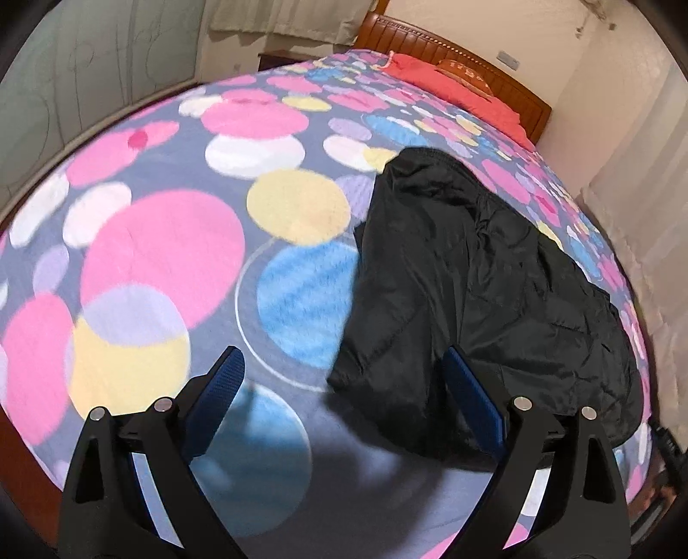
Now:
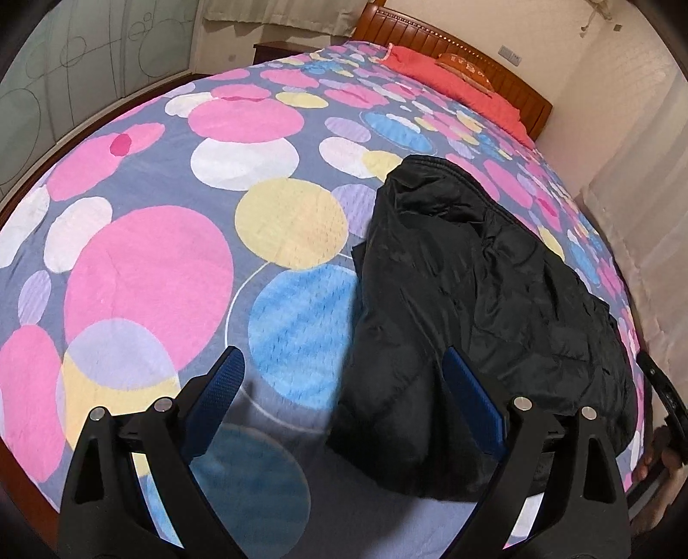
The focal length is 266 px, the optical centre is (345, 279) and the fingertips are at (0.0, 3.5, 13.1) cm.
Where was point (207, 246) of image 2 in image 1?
[220, 224]
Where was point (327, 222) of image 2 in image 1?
[330, 206]
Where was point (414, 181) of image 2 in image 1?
[410, 168]
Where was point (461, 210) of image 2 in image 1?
[455, 194]
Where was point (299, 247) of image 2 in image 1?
[304, 226]
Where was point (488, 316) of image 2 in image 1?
[482, 283]
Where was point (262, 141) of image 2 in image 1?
[271, 138]
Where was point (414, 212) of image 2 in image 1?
[410, 194]
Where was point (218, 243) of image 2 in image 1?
[231, 221]
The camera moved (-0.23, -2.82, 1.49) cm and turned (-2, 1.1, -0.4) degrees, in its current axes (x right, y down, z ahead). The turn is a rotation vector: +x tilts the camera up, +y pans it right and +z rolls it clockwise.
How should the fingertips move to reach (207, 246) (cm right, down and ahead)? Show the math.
Match in image 1: (220, 224)
Lens distortion: too large to triangulate
Depth by eye ≈ 17.9 cm
Right of the camera ≈ -10.4 cm
Down from the camera ≈ -2.4 cm
Offset = (right, down, depth) - fingertips = (-10.4, -2.4, 17.9) - (0.0, 3.5, 13.1) = (-10.4, -5.9, 4.8) cm
Between the fingers? no
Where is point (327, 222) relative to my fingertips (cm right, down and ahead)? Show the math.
Match in image 1: (330, 206)
Lens distortion: small
With the camera's turn undone = (330, 206) rotated by (2, -1.1, 0.4) degrees = (325, 196)
Disparity in y = 196 - 222 = -26 px
Pixels from centre = 196 - 279 = -83 px
Depth = (focal length * move down - pixels from centre * move ahead) / disparity = (266 * (-2.82) - (-83) * 1.49) / (-26) = (-750.12 - (-123.67)) / (-26) = -626.45 / (-26) = 24.1 cm
Right of the camera = (x - centre x) * depth / focal length = (327 - 345) * 24.1 / 266 = -1.6 cm
Down from the camera = (y - centre y) * depth / focal length = (222 - 279) * 24.1 / 266 = -5.2 cm
Offset = (right, down, depth) - fingertips = (-1.6, -5.2, 24.1) - (0.0, 3.5, 13.1) = (-1.6, -8.7, 11.0) cm
Between the fingers? no
